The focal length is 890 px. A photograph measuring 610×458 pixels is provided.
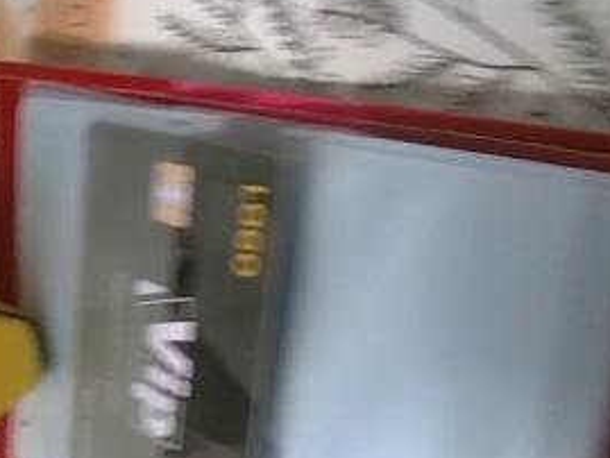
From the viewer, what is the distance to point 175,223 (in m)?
0.160

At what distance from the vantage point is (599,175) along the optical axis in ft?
0.386

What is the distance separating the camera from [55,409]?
0.190 metres

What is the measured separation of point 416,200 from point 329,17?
41mm

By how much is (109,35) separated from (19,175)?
0.037 metres

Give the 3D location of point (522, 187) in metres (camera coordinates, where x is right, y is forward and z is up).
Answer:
(0.028, 0.123, 0.005)

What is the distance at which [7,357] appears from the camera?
0.596ft

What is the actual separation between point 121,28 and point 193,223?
0.181 feet

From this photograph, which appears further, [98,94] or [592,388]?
[98,94]

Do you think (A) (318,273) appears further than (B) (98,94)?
No

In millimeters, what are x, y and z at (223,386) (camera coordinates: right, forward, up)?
(-14, 154, -28)

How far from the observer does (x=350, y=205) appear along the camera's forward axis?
0.459 ft

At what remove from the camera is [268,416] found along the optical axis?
0.489 ft

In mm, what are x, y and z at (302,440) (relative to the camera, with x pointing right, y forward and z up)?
(0, 144, -35)

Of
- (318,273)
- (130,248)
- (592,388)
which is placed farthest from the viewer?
(130,248)

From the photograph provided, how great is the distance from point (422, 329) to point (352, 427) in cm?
2.0

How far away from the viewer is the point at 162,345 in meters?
0.164

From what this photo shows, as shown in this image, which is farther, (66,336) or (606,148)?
(66,336)

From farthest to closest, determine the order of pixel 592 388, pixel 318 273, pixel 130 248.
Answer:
pixel 130 248
pixel 318 273
pixel 592 388

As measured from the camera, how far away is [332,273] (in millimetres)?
141

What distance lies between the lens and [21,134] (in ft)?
0.632
